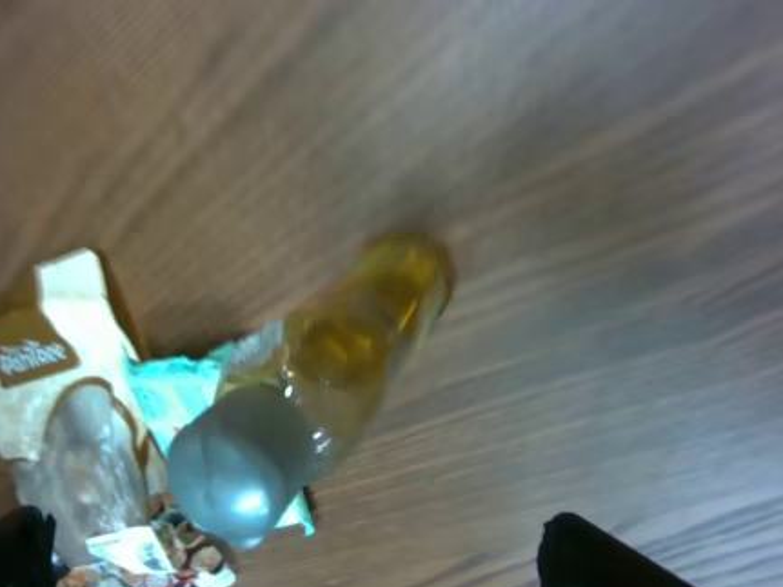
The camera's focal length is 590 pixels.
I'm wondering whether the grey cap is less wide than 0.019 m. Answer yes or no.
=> No
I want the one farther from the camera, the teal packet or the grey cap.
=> It would be the teal packet.
